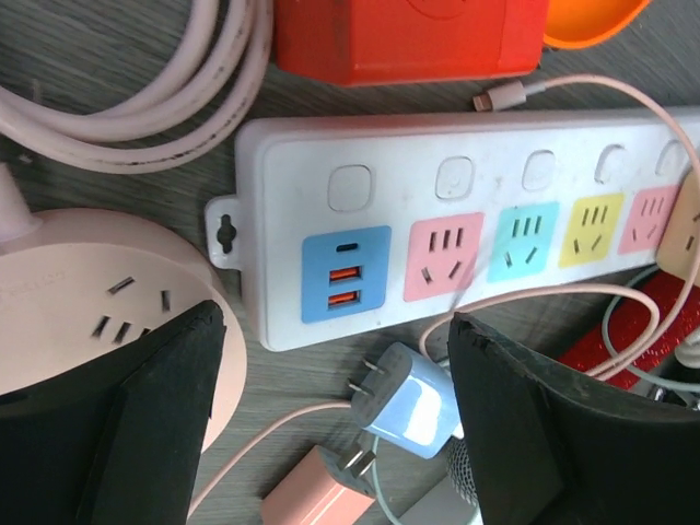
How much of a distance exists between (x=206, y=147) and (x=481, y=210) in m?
0.104

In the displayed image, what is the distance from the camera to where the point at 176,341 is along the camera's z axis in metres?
0.110

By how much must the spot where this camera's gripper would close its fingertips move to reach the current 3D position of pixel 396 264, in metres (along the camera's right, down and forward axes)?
(0.022, -0.018, 0.026)

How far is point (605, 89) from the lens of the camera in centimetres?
22.6

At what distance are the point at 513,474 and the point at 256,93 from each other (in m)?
0.127

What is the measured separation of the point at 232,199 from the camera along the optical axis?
16.1 cm

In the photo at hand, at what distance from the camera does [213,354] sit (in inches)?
5.64

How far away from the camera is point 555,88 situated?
21.3 cm

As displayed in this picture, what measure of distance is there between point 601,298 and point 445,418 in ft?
0.479

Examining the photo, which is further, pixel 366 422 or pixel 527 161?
pixel 366 422

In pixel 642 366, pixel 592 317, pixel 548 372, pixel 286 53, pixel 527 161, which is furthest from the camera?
pixel 592 317

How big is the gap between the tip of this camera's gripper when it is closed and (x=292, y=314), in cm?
2.1

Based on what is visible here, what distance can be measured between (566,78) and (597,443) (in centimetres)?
18.0

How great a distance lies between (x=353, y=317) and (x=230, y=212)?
59mm

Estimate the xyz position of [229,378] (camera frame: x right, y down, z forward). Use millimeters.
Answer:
(-42, 41, 165)

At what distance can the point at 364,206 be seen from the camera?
15.9 centimetres

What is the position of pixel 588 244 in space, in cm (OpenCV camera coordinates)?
(11.2, -0.8, 22.2)

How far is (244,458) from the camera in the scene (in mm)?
225

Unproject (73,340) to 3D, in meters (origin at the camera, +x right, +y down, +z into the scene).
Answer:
(-0.080, 0.023, 0.136)

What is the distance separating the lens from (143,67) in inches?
5.51

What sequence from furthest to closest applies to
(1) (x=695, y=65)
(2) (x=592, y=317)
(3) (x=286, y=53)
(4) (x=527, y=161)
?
(2) (x=592, y=317)
(1) (x=695, y=65)
(4) (x=527, y=161)
(3) (x=286, y=53)

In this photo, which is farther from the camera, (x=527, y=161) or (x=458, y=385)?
(x=527, y=161)

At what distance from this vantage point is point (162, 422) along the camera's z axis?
0.101 metres

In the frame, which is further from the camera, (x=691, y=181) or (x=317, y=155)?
(x=691, y=181)

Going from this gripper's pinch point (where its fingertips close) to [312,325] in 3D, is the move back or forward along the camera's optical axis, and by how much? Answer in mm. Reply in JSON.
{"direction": "forward", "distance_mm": 20}

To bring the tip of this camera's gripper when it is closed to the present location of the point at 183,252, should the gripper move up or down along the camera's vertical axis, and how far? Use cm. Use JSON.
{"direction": "up", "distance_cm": 2.2}

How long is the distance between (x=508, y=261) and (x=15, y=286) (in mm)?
175
